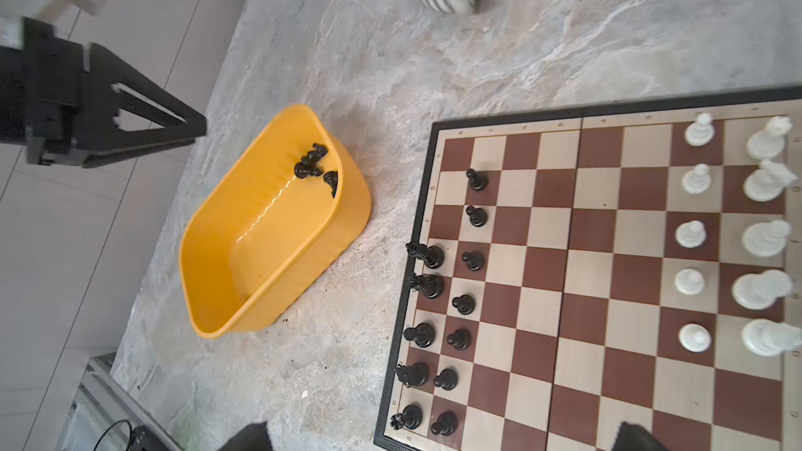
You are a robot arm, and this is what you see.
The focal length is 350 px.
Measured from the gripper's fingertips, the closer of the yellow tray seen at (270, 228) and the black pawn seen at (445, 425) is the black pawn.
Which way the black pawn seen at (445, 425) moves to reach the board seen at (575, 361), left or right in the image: right.
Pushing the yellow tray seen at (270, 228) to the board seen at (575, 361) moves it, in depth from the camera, closer
